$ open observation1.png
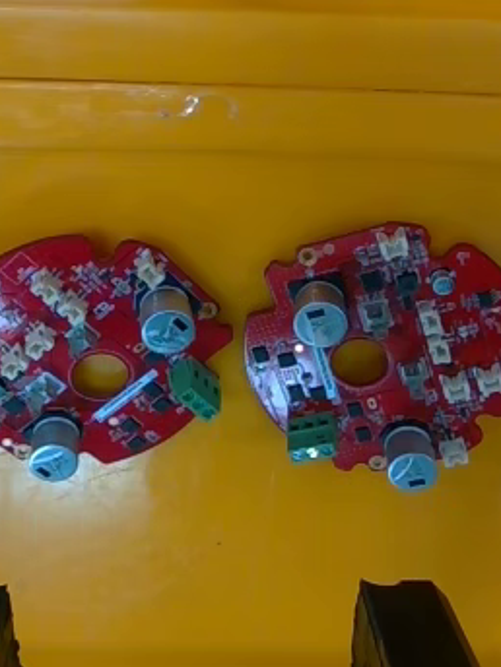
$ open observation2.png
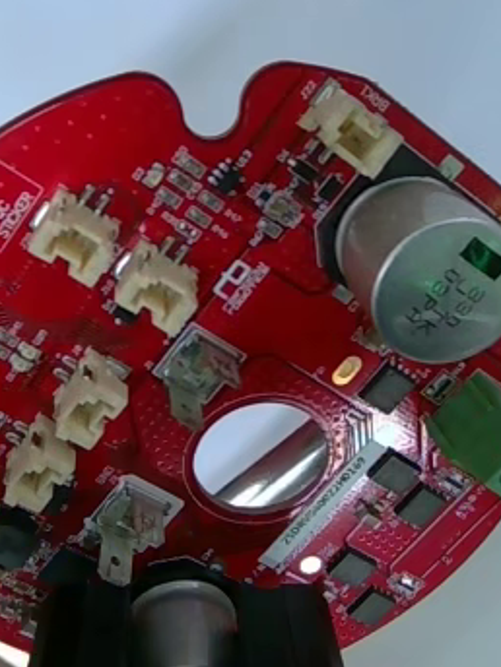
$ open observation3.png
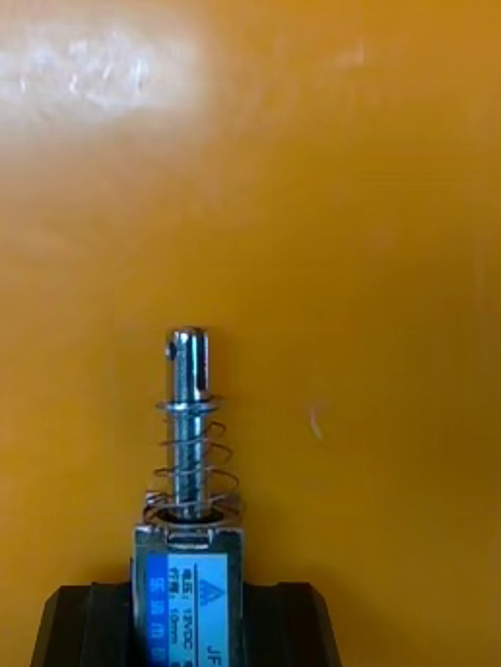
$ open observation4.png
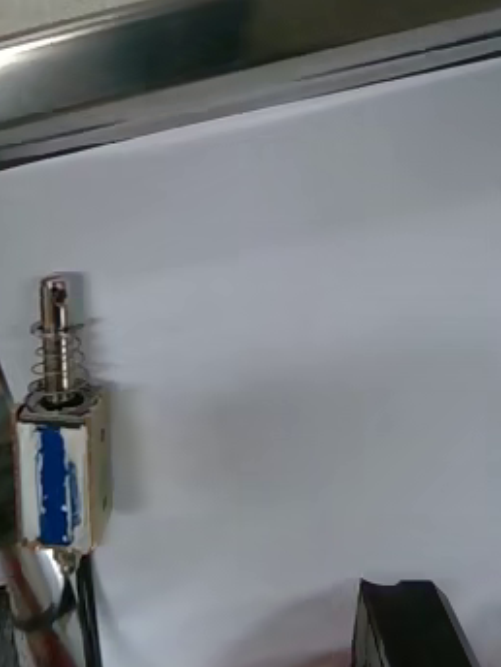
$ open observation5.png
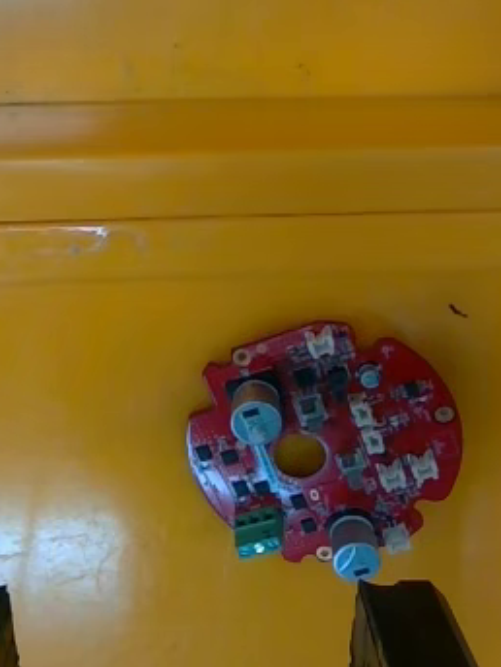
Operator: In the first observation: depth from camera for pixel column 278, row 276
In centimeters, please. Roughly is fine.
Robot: 24 cm.
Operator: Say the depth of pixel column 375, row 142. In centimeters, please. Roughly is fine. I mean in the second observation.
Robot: 9 cm.
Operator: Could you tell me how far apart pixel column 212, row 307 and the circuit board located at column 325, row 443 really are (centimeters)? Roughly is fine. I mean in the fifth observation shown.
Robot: 6 cm.
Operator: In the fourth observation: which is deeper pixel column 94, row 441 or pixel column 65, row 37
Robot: Pixel column 94, row 441.
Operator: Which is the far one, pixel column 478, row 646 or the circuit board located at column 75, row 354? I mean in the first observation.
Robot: Pixel column 478, row 646.
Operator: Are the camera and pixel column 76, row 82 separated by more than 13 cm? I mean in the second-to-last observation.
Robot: Nope.
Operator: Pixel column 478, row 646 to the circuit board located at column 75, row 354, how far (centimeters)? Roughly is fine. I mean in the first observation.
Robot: 22 cm.
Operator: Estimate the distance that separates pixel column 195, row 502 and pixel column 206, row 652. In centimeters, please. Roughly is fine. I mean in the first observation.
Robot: 8 cm.
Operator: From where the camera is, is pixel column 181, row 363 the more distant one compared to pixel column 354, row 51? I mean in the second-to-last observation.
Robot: Yep.
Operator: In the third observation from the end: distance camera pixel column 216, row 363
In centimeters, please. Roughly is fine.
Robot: 11 cm.
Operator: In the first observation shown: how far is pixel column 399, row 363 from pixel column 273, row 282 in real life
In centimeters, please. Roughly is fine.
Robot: 5 cm.
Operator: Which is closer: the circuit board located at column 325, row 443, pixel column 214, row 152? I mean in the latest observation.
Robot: Pixel column 214, row 152.
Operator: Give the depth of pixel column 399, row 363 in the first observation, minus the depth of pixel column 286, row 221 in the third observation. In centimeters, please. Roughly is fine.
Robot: 15 cm.
